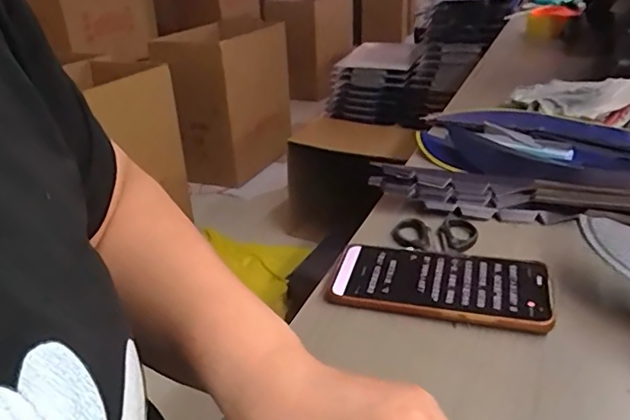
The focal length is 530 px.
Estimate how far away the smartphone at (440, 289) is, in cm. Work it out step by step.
Opposite edges: (335, 267), (553, 299)
Real span across the line of sight ~ 17.1 cm
Apparent span = sqrt((553 - 335)**2 + (299 - 267)**2) = 220 px
Distance = focal length * real span / apparent span = 530 * 17.1 / 220 = 41.2 cm
